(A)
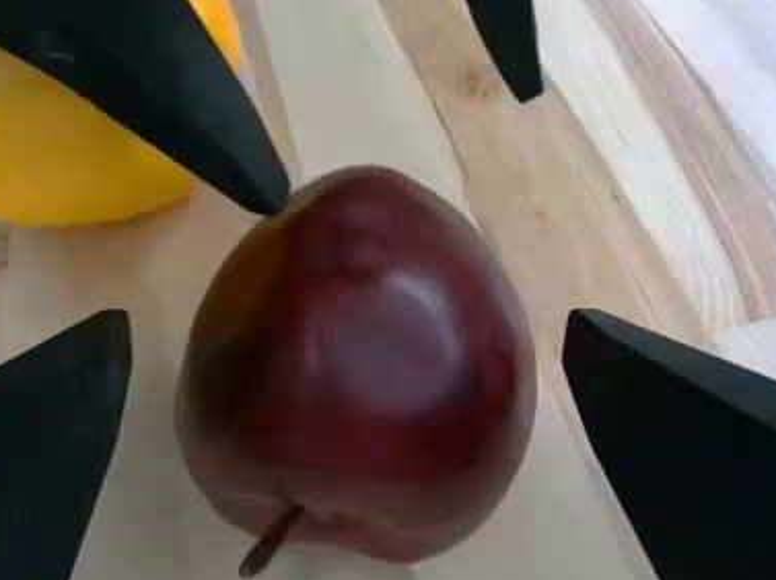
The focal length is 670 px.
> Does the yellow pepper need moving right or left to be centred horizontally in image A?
right
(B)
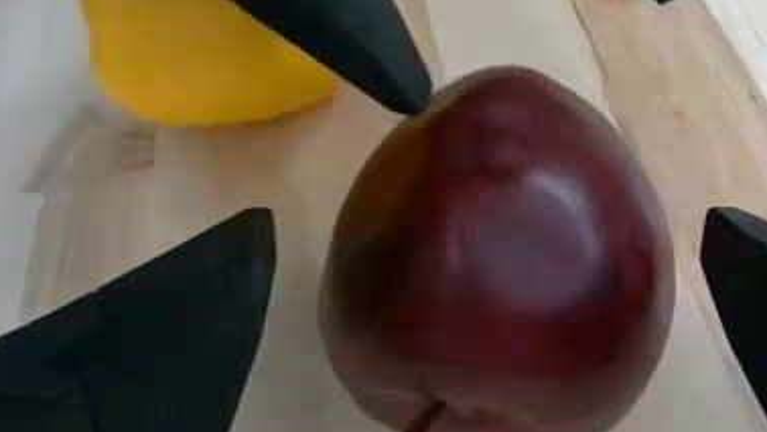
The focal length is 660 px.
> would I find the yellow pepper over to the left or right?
left
